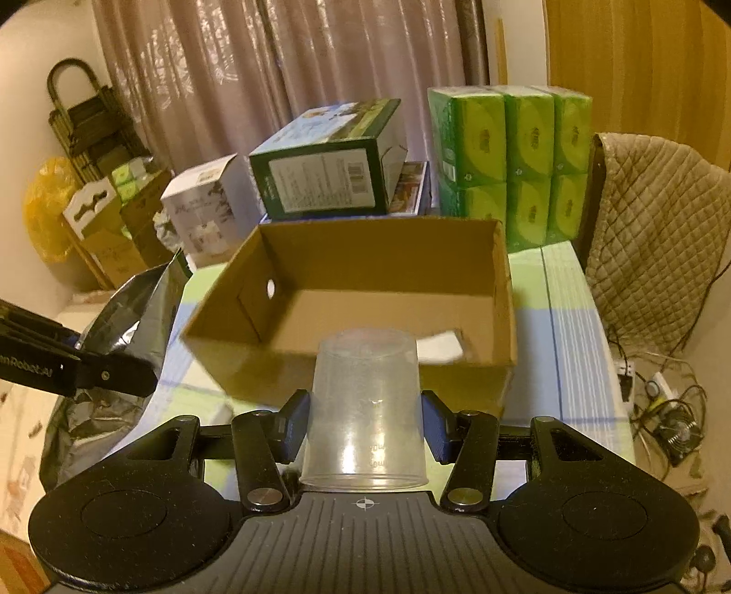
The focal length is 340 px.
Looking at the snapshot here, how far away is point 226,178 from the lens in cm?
53.9

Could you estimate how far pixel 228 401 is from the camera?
0.419 meters

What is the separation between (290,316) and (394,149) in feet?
1.041

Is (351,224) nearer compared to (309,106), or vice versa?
(351,224)

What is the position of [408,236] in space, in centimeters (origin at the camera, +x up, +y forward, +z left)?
(10.1, 42.1, -5.5)

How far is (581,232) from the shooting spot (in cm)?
57.0

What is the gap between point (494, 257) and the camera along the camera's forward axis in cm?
39.1

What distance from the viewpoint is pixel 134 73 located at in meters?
1.153

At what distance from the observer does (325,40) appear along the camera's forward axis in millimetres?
1037

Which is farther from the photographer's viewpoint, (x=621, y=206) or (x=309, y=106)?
(x=309, y=106)

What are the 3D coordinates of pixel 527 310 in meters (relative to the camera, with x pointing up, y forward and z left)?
(0.009, 0.435, -0.225)

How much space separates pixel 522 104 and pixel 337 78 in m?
1.107

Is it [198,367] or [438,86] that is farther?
[438,86]

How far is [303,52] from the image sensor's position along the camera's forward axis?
3.576 ft

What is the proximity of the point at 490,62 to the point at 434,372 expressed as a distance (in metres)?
1.212

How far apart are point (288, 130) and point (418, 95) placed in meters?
0.916

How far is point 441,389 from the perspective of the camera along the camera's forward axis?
28.0cm

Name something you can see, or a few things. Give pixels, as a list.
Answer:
- clear plastic cup [365, 402]
